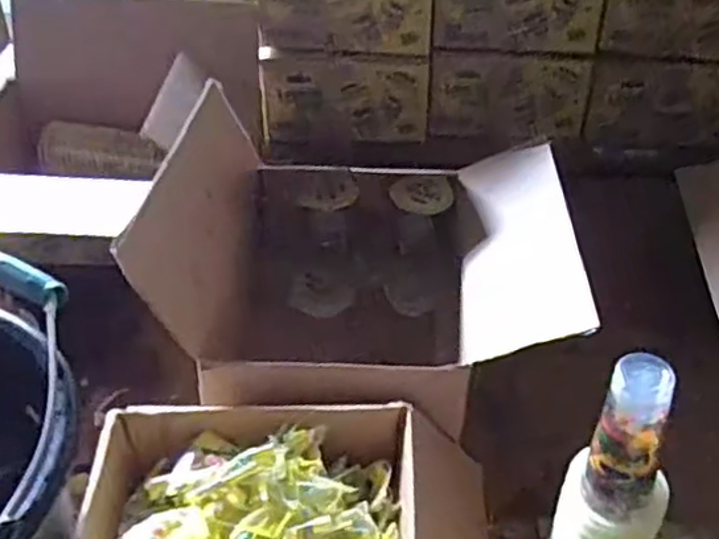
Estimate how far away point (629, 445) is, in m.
0.51
